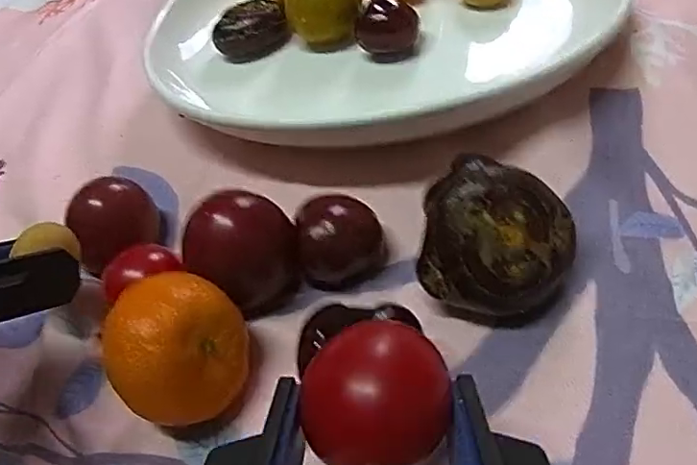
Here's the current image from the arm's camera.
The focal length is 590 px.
For someone standing behind the camera and looking the same way, is the white plate @ 485,53 to their right or left?
Answer: right
At a constant speed, which of the red fruit @ 378,382 or the dark cherry-like fruit @ 341,239 would the camera reach later if heading straight for it?
Answer: the dark cherry-like fruit
Would a gripper starting at the left edge of the image have more or less risk of hitting the white plate @ 485,53 than one at the right edge?
Answer: less
At a constant speed, which of the red fruit @ 378,382 or the dark cherry-like fruit @ 341,239 would the camera reach later if heading straight for it?
Answer: the dark cherry-like fruit
